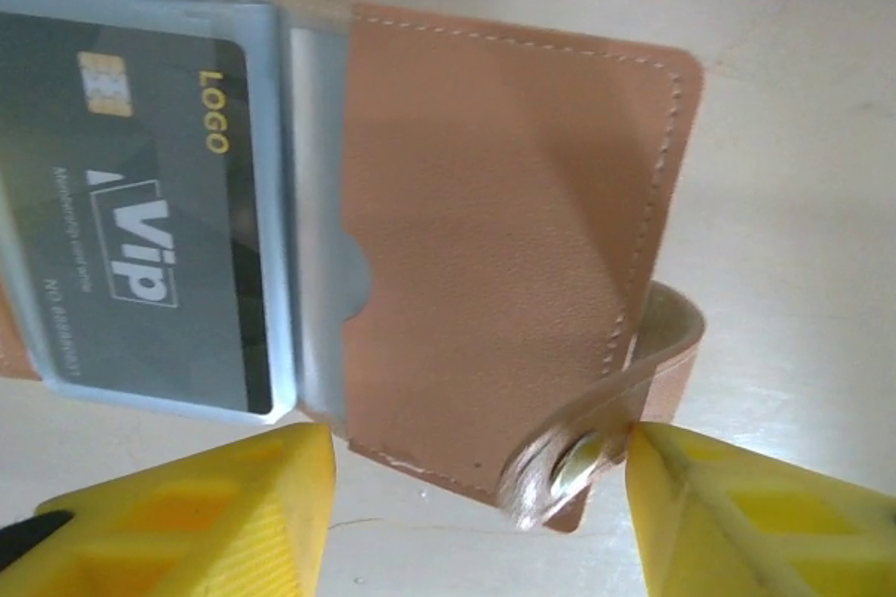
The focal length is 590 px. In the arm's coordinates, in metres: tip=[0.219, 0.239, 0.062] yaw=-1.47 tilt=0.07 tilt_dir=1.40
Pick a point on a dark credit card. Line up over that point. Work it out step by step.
Dark credit card: pixel (134, 230)
Spot straight below the gripper: (491, 349)
Error right in the picture: about -0.073 m
Error up in the picture: about 0.022 m
Picture right, in the arm's axes = (cos(yaw), sin(yaw)) = (cos(-1.47), sin(-1.47)) = (0.101, -0.995)
Picture up, in the arm's axes = (-sin(yaw), cos(yaw)) = (0.995, 0.101)
Move = error right * picture right + error up * picture up = -0.073 * (0.101, -0.995) + 0.022 * (0.995, 0.101) = (0.015, 0.075) m
Target = tip + move = (0.219, 0.239) + (0.015, 0.075) = (0.234, 0.314) m
Distance to move = sqrt(0.015^2 + 0.075^2) = 0.076 m
Lined up already (within 0.02 m)? 0.076 >= 0.02, so no
